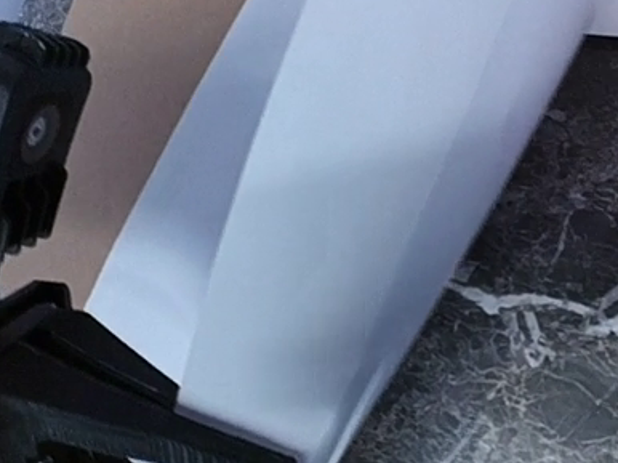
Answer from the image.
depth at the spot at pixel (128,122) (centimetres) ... 36.5
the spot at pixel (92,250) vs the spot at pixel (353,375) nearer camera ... spot at pixel (353,375)
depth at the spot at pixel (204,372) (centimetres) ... 12.2
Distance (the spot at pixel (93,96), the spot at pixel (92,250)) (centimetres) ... 12.8
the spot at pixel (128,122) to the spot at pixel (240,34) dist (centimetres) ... 12.9
